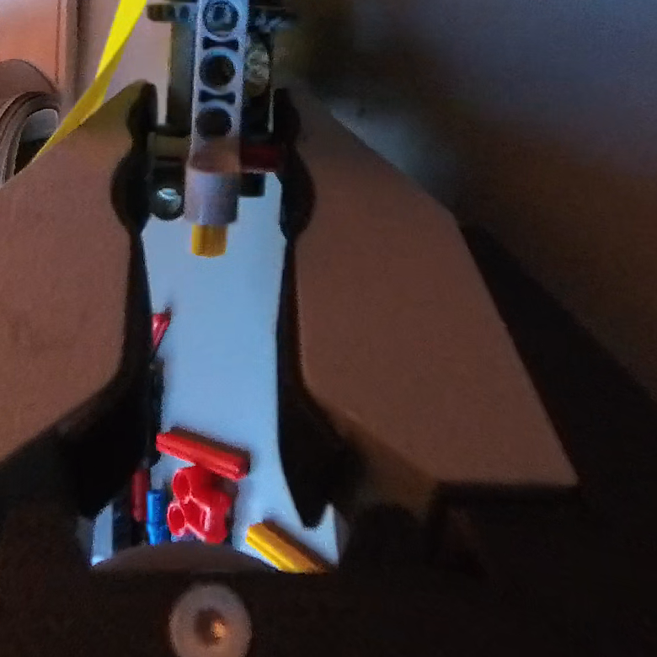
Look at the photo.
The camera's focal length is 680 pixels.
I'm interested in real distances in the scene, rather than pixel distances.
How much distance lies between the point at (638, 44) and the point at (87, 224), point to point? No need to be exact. 9 centimeters
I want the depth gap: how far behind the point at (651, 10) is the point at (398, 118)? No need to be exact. 3 centimeters
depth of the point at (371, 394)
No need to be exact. 8 centimeters
